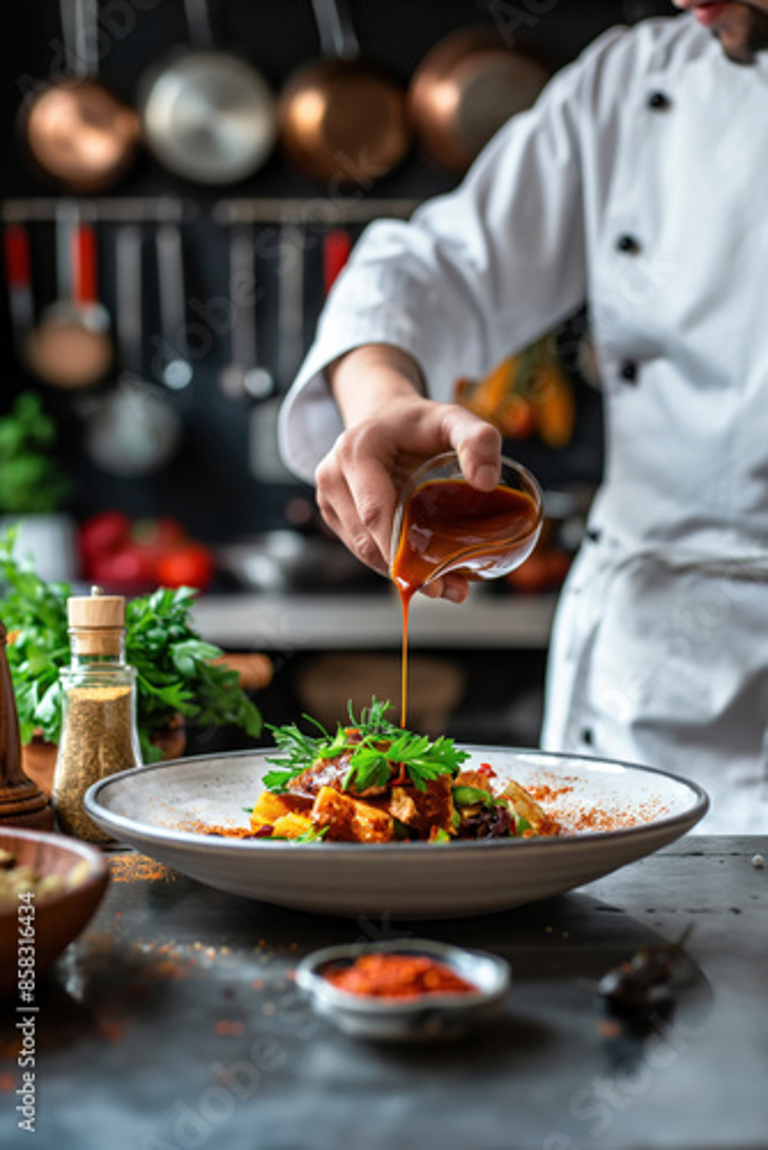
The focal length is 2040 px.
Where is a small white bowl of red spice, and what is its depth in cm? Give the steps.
Position in the image: (403, 990)
Edge pixels: (297, 985), (507, 992)
Apparent span = √((507 - 297)² + (992 - 985)²) = 210 px
True span ≈ 8.2 cm
Distance from the camera = focal length × true span / apparent span = 2040 × 8.2 / 210 = 79.7 cm
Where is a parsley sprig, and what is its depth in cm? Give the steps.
Position in the image: (364, 750)
Edge pixels: (267, 760), (467, 755)
Apparent span = √((467 - 267)² + (760 - 755)²) = 200 px
True span ≈ 9.9 cm
Distance from the camera = focal length × true span / apparent span = 2040 × 9.9 / 200 = 101.0 cm
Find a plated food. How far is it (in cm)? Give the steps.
Position in the image: (398, 865)
Edge pixels: (109, 833), (702, 815)
Apparent span = √((702 - 109)² + (833 - 815)²) = 593 px
True span ≈ 26.0 cm
Distance from the camera = focal length × true span / apparent span = 2040 × 26.0 / 593 = 89.4 cm
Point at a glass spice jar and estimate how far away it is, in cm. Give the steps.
Position in the image: (93, 709)
Edge pixels: (81, 838), (100, 587)
Apparent span = √((100 - 81)² + (838 - 587)²) = 252 px
True span ≈ 13.3 cm
Distance from the camera = focal length × true span / apparent span = 2040 × 13.3 / 252 = 107.7 cm
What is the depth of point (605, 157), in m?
1.506
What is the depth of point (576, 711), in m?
1.493
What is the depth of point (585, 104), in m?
1.503
